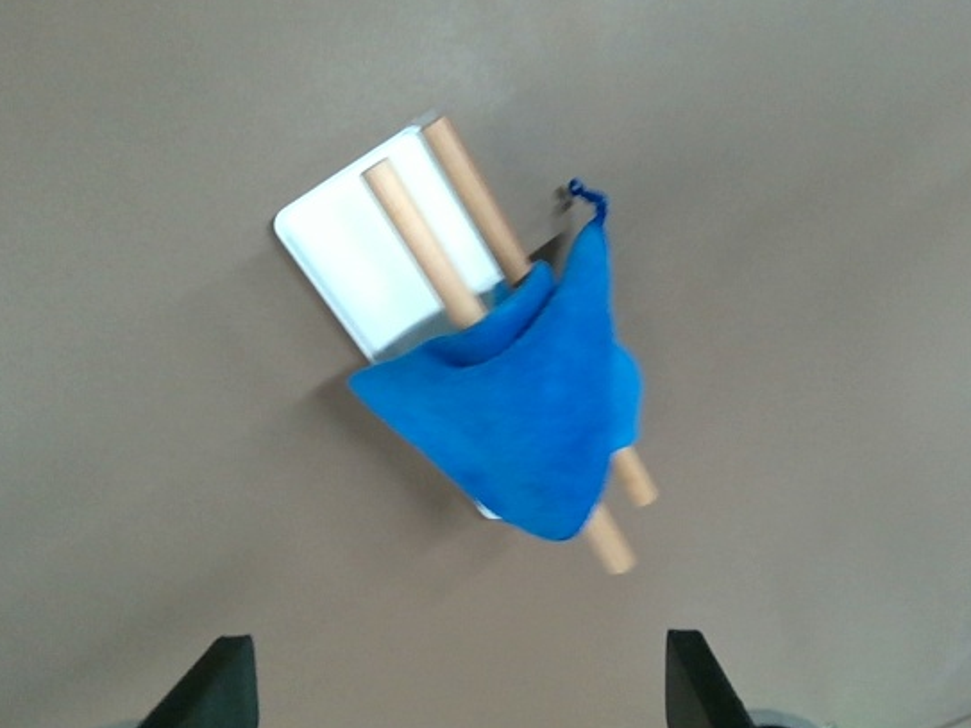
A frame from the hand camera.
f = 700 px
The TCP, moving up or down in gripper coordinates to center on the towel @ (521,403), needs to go 4.0 cm up.
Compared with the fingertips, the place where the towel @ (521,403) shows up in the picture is higher.
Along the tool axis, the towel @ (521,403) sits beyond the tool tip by 15.2 cm.
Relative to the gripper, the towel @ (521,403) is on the right.
